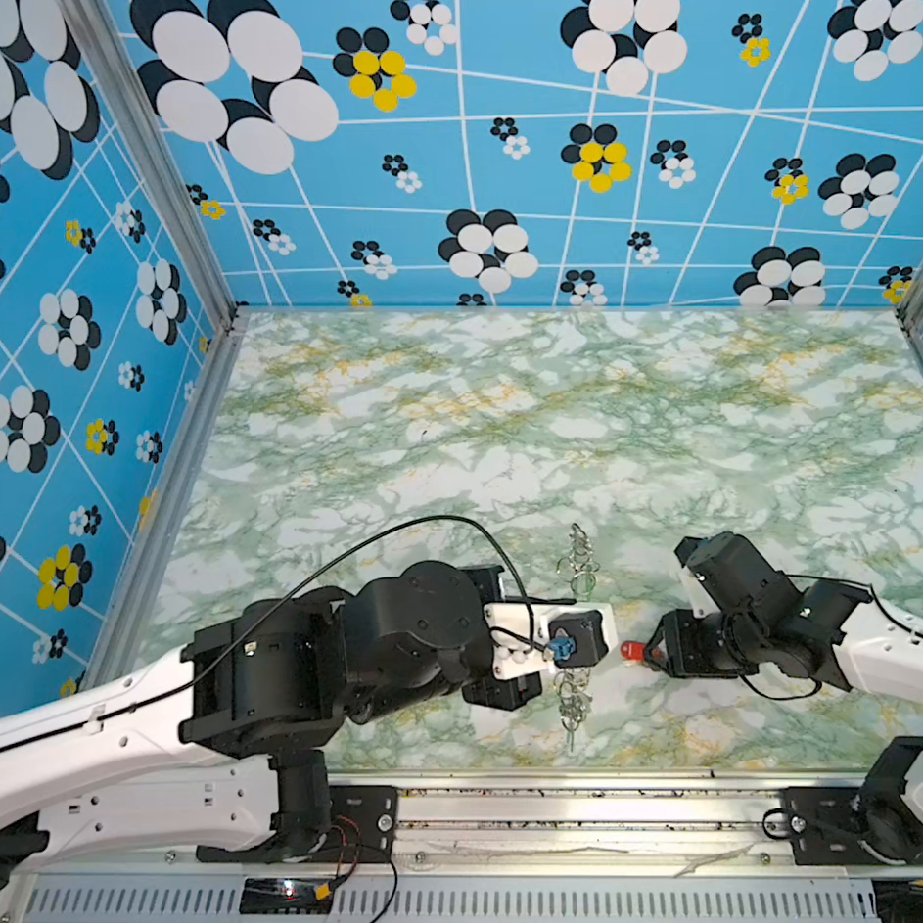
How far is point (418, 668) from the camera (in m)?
0.42
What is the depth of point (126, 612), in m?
0.95
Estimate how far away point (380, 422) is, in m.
1.08
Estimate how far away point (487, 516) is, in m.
0.98
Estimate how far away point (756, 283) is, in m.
1.23
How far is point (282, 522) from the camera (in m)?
0.98
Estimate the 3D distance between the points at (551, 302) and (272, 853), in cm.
87.1
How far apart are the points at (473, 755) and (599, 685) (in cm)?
16.2
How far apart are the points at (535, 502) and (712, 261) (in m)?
0.51
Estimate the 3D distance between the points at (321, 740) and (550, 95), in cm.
82.0
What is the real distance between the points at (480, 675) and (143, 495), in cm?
74.4
